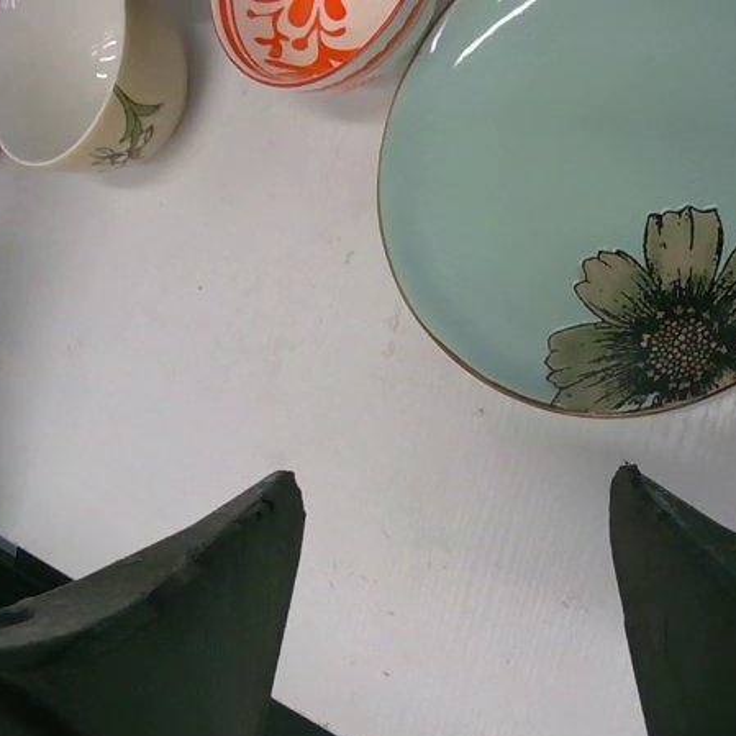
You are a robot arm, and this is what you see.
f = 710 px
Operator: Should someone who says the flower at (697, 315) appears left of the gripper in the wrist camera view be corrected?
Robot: yes
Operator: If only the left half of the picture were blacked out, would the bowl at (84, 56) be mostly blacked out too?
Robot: yes
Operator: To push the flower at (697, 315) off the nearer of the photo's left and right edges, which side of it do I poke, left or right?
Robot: left
